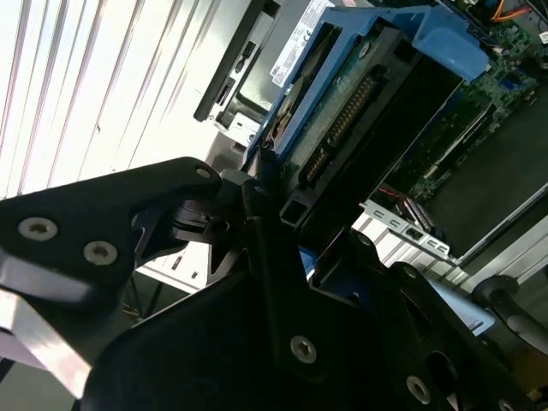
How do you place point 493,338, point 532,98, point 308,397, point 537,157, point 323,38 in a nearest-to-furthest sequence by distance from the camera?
point 308,397
point 323,38
point 537,157
point 532,98
point 493,338

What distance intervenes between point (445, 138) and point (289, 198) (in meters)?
0.367

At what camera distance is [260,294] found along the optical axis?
7.5cm

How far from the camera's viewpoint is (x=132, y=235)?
76 mm

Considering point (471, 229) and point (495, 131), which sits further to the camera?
point (495, 131)

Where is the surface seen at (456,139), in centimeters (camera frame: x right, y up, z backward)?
(22.0, 7.7, -40.2)

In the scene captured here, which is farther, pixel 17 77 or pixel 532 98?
pixel 17 77

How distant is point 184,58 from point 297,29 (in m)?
0.218

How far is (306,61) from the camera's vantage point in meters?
0.198

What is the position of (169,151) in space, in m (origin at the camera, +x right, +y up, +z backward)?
(-0.156, 0.078, -0.512)

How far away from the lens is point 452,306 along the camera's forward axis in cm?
62.3

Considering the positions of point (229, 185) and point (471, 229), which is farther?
point (471, 229)

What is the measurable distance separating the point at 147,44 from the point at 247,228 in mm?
427

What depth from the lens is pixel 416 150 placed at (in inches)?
18.12

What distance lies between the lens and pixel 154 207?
0.298 feet

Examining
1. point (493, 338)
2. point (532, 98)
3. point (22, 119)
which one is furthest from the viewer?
point (493, 338)

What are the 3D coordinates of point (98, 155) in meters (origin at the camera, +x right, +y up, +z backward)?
(-0.265, 0.074, -0.517)

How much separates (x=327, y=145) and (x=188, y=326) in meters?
0.079

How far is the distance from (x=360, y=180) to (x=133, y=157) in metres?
0.471

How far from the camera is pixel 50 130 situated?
0.498 metres

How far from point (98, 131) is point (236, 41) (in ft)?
1.046

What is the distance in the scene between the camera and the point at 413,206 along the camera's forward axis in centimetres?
48.8

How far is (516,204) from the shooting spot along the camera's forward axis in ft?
1.195
